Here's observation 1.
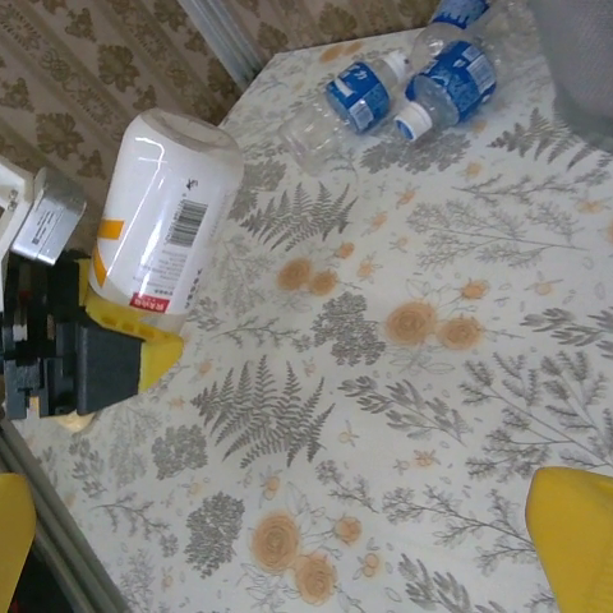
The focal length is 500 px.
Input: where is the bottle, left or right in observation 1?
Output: left
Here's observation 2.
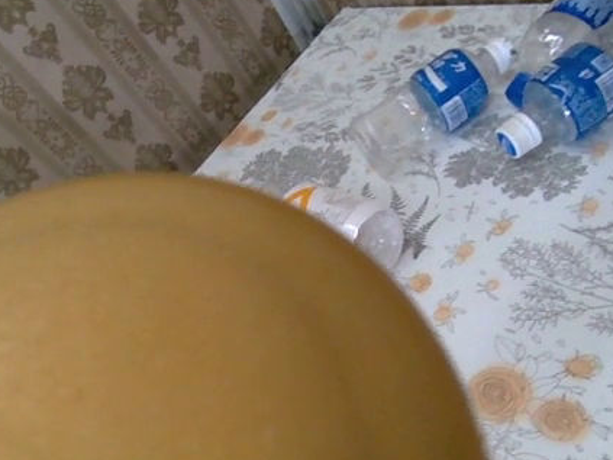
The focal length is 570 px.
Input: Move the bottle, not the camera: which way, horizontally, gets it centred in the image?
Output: left
